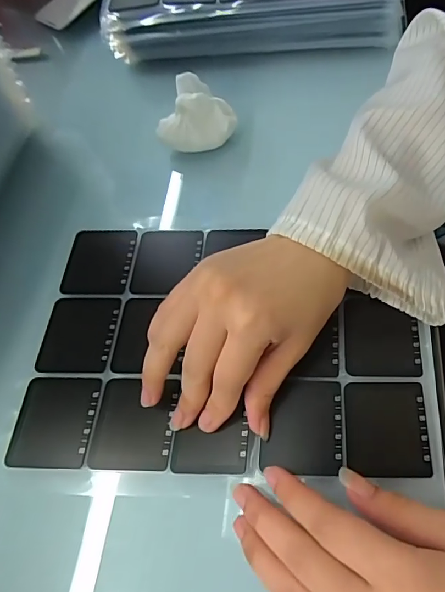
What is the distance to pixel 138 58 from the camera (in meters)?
0.43

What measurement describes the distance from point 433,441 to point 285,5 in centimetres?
38.4

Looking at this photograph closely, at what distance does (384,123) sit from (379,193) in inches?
2.59

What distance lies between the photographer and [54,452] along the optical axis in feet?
0.94

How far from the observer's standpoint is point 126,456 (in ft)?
0.90

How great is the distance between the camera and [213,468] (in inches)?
9.85

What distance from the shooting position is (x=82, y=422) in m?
0.29

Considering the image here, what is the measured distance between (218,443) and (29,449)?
0.402 ft

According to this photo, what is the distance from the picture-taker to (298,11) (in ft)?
1.20

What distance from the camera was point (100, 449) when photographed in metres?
0.28

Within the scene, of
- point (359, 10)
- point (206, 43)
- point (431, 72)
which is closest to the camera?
point (431, 72)

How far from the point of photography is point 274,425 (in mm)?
257

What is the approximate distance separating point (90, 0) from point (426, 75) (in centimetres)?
37.7

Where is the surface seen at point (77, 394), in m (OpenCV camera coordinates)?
(-0.090, 0.063, 0.300)

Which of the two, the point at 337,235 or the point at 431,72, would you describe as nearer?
the point at 337,235

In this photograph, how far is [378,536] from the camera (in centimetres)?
18.3

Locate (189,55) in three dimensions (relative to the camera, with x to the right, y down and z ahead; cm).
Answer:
(-2.7, -24.1, 42.0)

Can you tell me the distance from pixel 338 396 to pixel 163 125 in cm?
26.4

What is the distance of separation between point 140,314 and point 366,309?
0.16 metres

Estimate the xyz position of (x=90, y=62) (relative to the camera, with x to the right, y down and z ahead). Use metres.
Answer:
(-0.135, -0.258, 0.485)

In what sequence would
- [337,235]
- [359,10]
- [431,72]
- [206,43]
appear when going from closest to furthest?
1. [337,235]
2. [431,72]
3. [359,10]
4. [206,43]

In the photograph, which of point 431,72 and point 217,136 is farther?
point 217,136

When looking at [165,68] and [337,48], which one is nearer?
[337,48]
